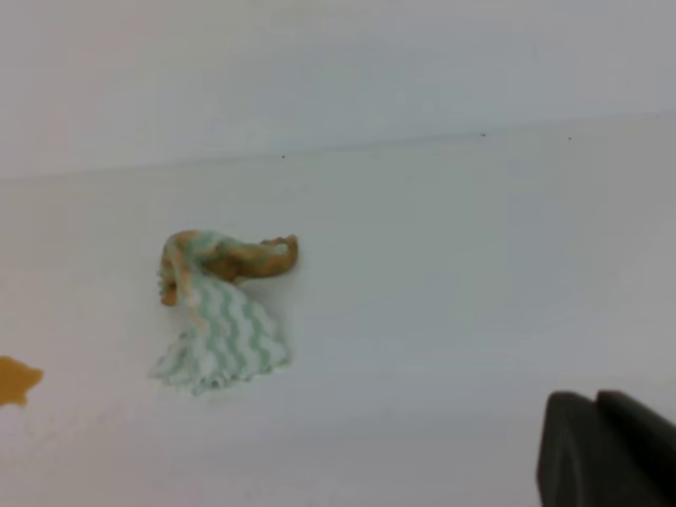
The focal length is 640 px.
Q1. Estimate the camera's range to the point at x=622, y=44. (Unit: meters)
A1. 0.558 meters

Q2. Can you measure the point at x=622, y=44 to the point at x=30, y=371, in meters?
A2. 0.532 meters

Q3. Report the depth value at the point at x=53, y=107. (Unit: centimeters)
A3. 60.0 centimeters

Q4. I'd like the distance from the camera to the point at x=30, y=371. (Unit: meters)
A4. 0.398 meters

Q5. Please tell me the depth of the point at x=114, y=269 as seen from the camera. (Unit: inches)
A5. 18.8 inches

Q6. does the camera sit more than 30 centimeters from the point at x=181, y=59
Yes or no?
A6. yes

